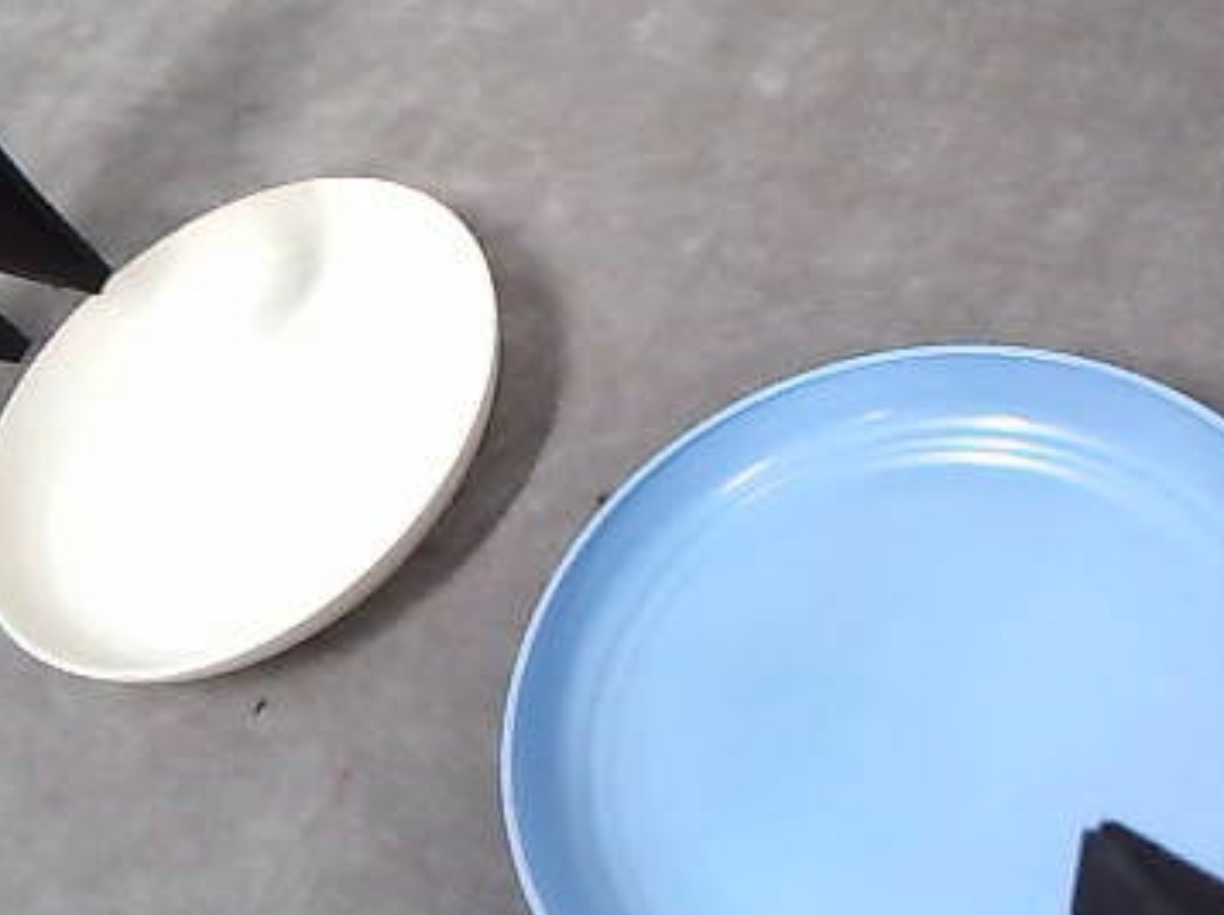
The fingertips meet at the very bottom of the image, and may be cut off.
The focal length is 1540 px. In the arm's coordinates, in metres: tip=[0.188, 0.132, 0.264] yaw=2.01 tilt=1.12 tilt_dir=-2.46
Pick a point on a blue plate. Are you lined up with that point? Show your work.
Blue plate: pixel (944, 714)
Spot straight below the gripper: below the picture
Gap right in the picture ≈ 0.004 m
Gap up in the picture ≈ 0.142 m
Picture right, in the arm's axes = (cos(yaw), sin(yaw)) = (cos(2.01), sin(2.01)) = (-0.425, 0.905)
Picture up, in the arm's axes = (-sin(yaw), cos(yaw)) = (-0.905, -0.425)
Move = gap right × picture right + gap up × picture up = 0.004 × (-0.425, 0.905) + 0.142 × (-0.905, -0.425) = (-0.130, -0.057) m
Goal = tip + move = (0.188, 0.132) + (-0.130, -0.057) = (0.058, 0.075) m
Length of the move = √((-0.130)² + (-0.057)²) = 0.142 m
Lined up (within 0.02 m)? 0.142 ≥ 0.02, so no
